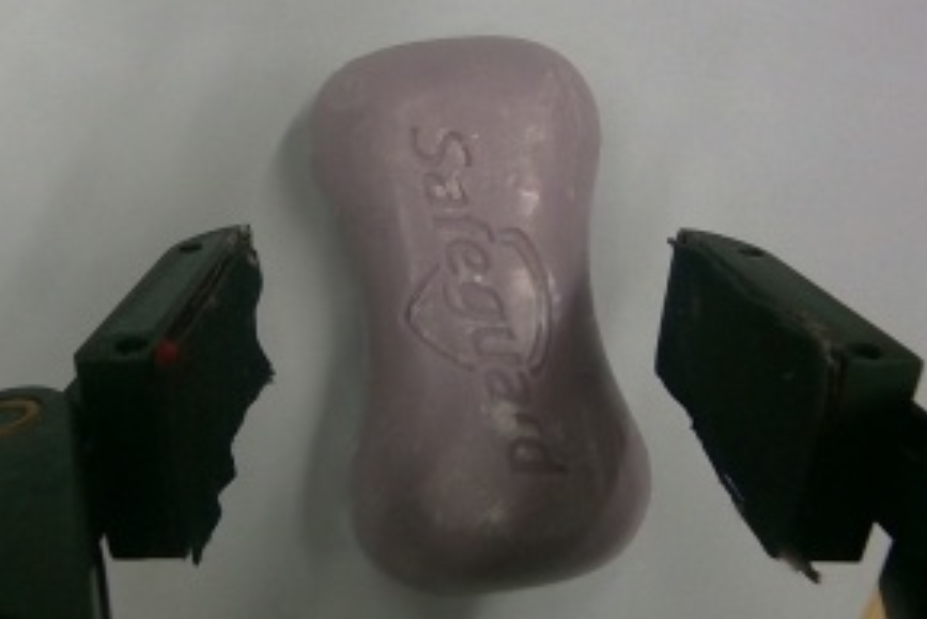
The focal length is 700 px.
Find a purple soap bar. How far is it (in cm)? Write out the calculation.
Position in the image: (498, 485)
Edge pixels: (449, 39), (511, 584)
Span in pixels = sqrt((511 - 449)^2 + (584 - 39)^2) = 549 px
Real span: about 9.0 cm
Distance = focal length * real span / span in pixels = 700 * 9.0 / 549 = 11.5 cm
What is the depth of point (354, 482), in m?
0.116
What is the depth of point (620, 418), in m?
0.112
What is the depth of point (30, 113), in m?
0.142
